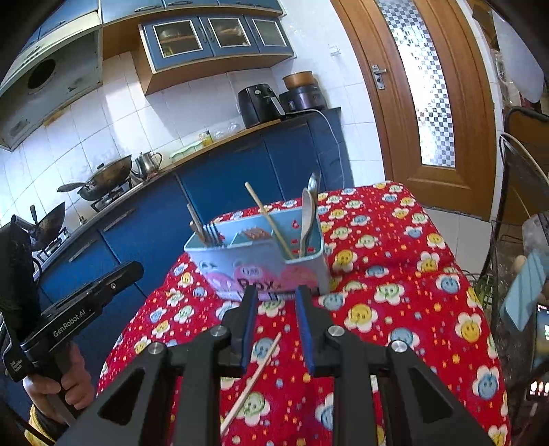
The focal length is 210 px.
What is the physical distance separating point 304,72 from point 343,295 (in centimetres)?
151.3

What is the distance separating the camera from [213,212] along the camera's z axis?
2.905 ft

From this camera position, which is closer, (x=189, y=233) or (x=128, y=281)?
(x=128, y=281)

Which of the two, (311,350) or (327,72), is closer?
(311,350)

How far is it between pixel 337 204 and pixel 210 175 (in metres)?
0.59

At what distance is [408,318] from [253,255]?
0.662 ft

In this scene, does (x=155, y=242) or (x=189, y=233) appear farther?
(x=189, y=233)

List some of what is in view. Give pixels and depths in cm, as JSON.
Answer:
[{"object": "red flowered tablecloth", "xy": [395, 274], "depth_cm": 26.9}, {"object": "single chopstick", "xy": [254, 377], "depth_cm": 19.8}, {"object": "light blue utensil box", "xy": [260, 264], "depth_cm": 25.9}]

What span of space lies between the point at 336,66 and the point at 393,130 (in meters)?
0.62

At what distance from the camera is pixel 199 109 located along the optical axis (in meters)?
1.16

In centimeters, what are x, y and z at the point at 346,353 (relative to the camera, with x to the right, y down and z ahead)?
(2.5, 4.0, 6.3)

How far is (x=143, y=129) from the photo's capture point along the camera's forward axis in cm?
96.3

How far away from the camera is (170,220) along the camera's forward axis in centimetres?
76.2

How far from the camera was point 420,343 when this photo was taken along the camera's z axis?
163 millimetres

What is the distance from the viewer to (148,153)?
958mm

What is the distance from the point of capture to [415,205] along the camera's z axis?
36.9cm

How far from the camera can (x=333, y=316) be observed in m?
0.24

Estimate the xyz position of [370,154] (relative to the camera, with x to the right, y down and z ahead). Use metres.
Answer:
(0.712, -0.627, 1.379)
